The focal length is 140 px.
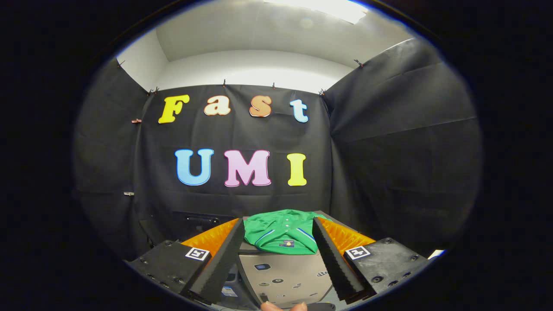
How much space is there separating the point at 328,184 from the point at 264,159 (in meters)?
0.597

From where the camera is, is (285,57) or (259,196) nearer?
(259,196)

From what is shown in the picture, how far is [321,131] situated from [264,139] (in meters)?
0.528

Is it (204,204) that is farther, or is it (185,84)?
(185,84)

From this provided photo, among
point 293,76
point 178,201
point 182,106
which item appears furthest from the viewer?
point 293,76

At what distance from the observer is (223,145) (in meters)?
1.038

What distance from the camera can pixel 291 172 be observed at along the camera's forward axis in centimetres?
112.5

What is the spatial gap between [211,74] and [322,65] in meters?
1.597

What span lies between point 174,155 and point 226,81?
997 mm

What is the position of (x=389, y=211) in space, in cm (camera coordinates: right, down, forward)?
(66.2, 34.6, 60.9)

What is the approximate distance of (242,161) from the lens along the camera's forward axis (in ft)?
3.446

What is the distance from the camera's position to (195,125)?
39.52 inches

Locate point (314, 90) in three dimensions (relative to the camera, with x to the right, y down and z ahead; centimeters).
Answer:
(41.2, -95.5, 142.0)

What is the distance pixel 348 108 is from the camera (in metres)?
0.934

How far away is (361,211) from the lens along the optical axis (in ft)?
2.753

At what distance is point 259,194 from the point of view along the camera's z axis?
1030 millimetres

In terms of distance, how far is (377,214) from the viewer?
69.6cm
